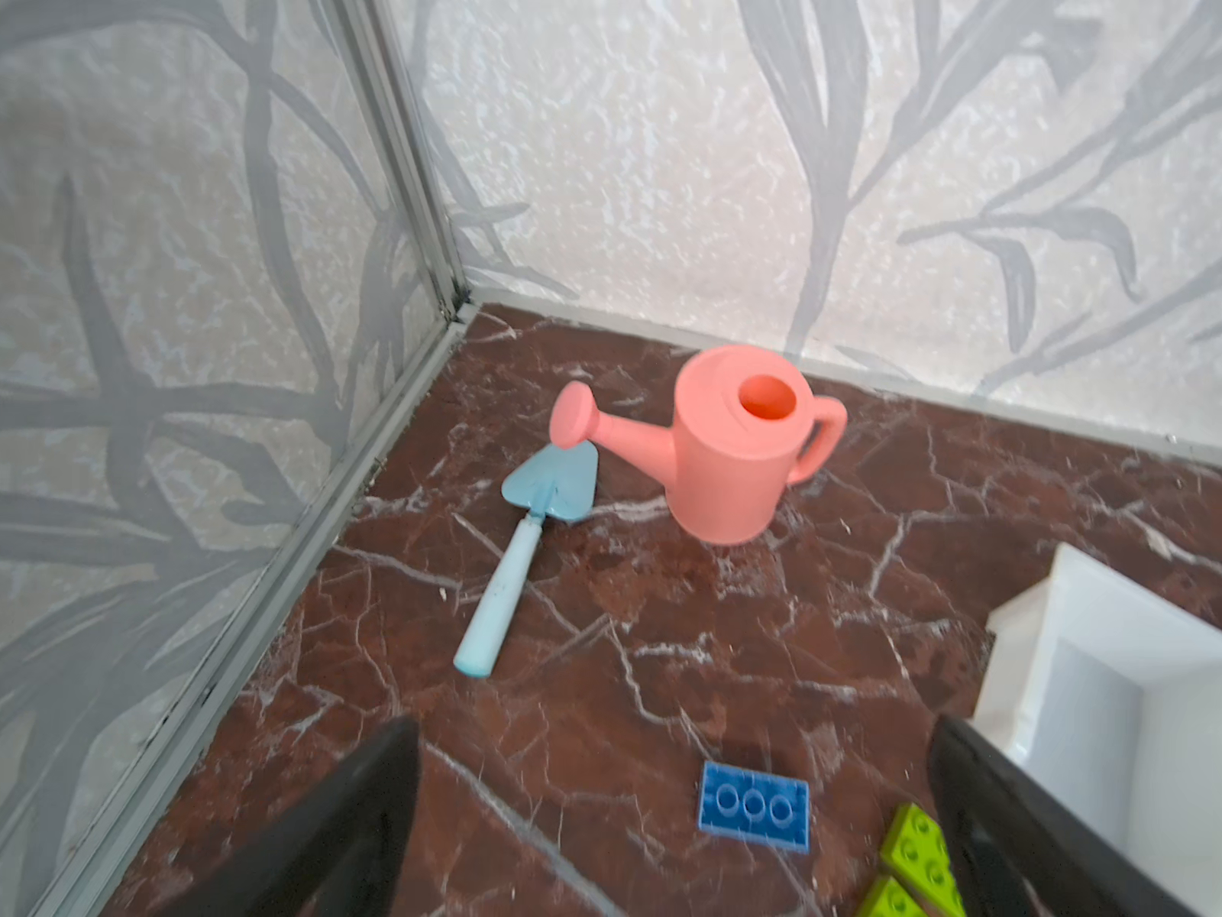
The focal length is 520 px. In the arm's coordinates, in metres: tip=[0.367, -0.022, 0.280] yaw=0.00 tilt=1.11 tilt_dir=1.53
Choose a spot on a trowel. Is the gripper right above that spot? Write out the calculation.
Trowel: pixel (550, 490)
Going straight down, the gripper lands at: (629, 833)
Gap right in the image ≈ -0.071 m
Gap up in the image ≈ 0.206 m
Image right, in the arm's axes = (cos(yaw), sin(yaw)) = (cos(0.00), sin(0.00)) = (1.000, 0.000)
Image up, in the arm's axes = (-sin(yaw), cos(yaw)) = (0.000, 1.000)
Move = gap right × image right + gap up × image up = -0.071 × (1.000, 0.000) + 0.206 × (0.000, 1.000) = (-0.071, 0.206) m
Goal = tip + move = (0.367, -0.022) + (-0.071, 0.206) = (0.296, 0.184) m
Length of the move = √((-0.071)² + 0.206²) = 0.218 m
Lined up (within 0.02 m)? 0.218 ≥ 0.02, so no
